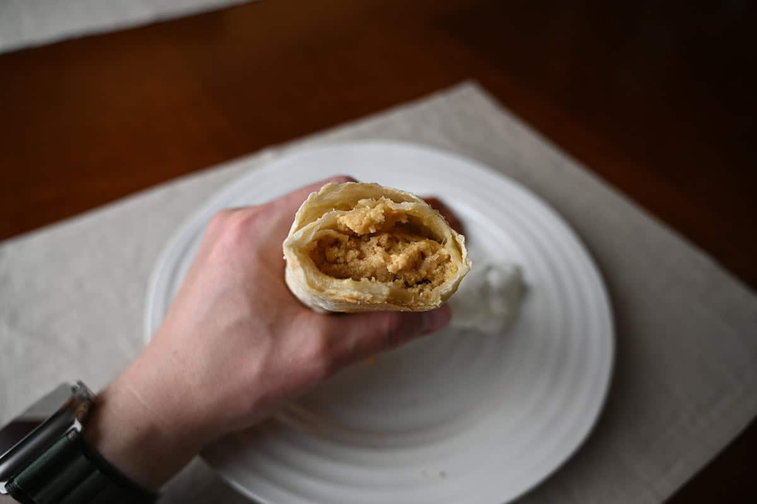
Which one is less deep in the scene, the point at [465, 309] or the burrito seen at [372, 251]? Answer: the burrito seen at [372, 251]
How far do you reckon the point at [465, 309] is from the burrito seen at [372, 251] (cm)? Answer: 9.4cm
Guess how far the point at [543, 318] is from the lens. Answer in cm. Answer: 30.9cm
